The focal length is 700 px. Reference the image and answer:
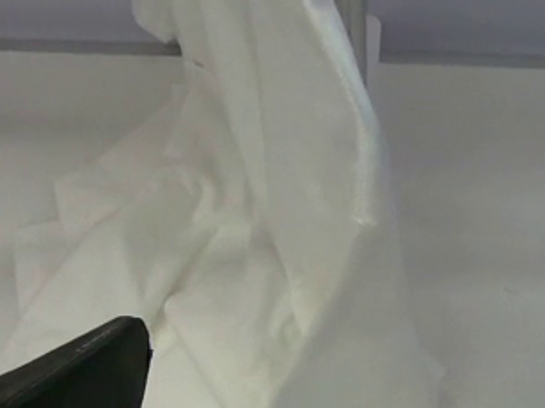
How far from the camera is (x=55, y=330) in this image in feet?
1.673

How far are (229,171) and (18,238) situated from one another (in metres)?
0.171

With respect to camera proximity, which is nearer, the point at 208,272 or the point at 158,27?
the point at 208,272

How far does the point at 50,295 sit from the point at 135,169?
5.13 inches

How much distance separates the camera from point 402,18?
25.96 inches

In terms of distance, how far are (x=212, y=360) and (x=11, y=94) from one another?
1.121 ft

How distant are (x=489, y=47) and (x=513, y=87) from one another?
5.7 centimetres

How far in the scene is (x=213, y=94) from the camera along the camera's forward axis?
622 millimetres

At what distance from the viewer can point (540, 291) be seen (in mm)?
519

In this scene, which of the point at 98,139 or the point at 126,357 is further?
the point at 98,139

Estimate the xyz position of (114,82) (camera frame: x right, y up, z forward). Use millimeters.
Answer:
(-143, 111, 668)

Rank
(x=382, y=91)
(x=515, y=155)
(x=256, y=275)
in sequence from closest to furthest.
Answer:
(x=256, y=275) → (x=515, y=155) → (x=382, y=91)

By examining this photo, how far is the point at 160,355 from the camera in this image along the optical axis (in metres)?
0.495

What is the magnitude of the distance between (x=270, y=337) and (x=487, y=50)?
379 millimetres

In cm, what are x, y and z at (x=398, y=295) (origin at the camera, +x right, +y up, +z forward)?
(5.5, -4.0, 30.0)

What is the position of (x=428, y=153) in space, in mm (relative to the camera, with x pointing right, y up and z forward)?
(137, 44, 603)

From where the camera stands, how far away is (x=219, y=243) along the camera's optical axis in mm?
554

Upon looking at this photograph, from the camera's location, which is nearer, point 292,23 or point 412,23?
point 292,23

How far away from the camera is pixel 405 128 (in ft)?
2.036

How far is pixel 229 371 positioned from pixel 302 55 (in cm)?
25.7

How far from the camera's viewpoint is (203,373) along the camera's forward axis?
0.472 meters

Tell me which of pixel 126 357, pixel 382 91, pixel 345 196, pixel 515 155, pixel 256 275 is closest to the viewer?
pixel 126 357

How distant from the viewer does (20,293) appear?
53.8 cm
